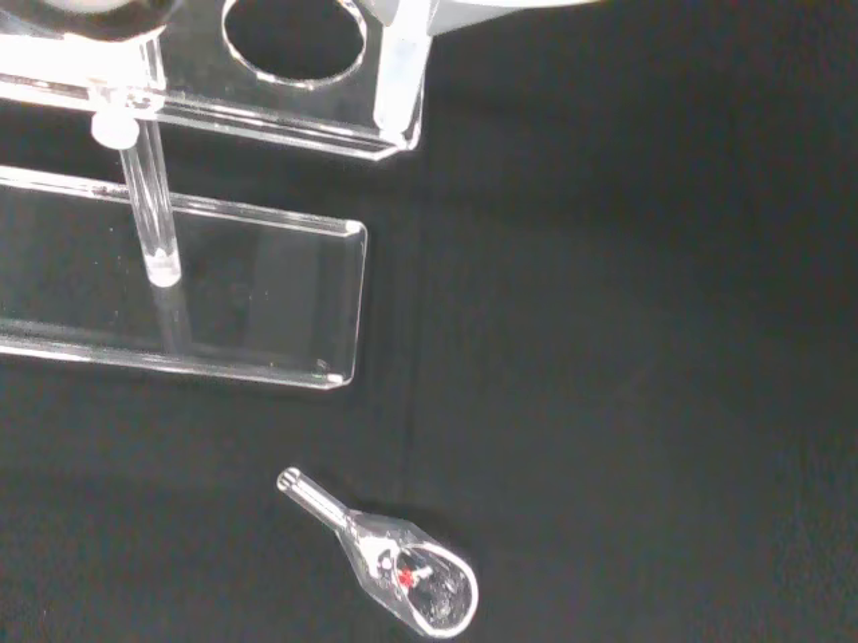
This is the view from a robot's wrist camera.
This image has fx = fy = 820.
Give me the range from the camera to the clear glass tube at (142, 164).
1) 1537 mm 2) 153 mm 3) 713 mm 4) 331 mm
4
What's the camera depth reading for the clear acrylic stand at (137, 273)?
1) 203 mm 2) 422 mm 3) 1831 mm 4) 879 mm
2
